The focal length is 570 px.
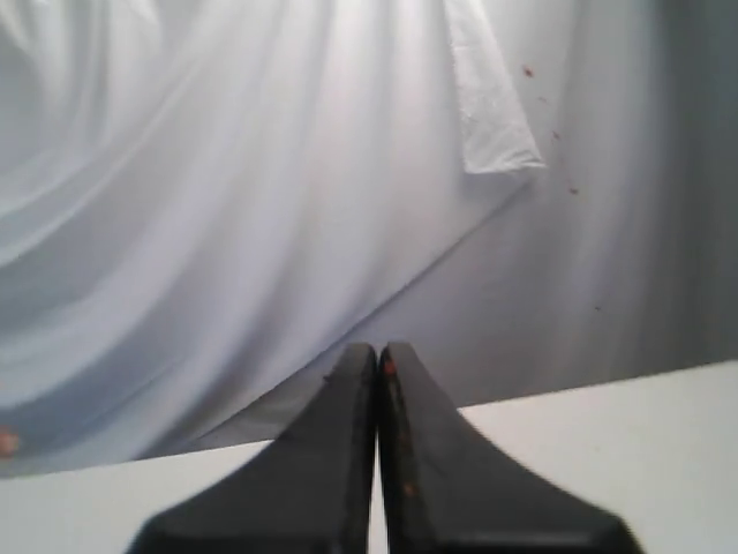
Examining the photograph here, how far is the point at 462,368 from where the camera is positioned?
1.27m

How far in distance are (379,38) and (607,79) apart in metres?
0.45

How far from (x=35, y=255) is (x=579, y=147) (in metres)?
1.21

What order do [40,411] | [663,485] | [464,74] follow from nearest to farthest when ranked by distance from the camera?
1. [663,485]
2. [464,74]
3. [40,411]

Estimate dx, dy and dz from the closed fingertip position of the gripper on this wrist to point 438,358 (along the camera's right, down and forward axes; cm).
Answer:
(15.5, 20.1, 115.8)

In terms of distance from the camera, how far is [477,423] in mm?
724

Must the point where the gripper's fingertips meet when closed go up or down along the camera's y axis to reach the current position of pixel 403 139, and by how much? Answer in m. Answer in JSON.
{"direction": "up", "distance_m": 0.269}

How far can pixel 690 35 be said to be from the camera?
3.548 ft

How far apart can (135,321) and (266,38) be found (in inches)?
27.49

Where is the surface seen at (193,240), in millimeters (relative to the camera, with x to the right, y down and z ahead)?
(-388, -29, 1257)

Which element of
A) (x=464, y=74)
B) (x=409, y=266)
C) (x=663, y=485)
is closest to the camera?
(x=663, y=485)

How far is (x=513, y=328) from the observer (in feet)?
4.05

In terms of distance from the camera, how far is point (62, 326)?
52.93 inches

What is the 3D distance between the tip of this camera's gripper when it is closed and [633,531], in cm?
47.6

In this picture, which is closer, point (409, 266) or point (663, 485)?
point (663, 485)

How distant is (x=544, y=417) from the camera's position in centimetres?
68.9

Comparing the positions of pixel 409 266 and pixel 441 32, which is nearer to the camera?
pixel 441 32

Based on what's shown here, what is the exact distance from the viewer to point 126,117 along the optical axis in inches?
47.35

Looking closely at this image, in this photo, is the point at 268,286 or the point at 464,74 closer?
the point at 464,74

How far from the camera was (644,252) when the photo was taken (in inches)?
45.72

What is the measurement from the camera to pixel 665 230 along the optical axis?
1149 mm

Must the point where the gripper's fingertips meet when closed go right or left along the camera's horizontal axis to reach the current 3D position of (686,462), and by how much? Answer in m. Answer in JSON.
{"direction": "right", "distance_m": 0.301}

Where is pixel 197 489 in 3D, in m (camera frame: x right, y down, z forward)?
(-0.233, 0.322, 0.781)

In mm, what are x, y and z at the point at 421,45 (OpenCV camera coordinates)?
(103, -410, 1126)

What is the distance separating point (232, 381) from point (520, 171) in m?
0.81

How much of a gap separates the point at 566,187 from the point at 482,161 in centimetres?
18.7

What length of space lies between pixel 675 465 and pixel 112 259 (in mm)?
1153
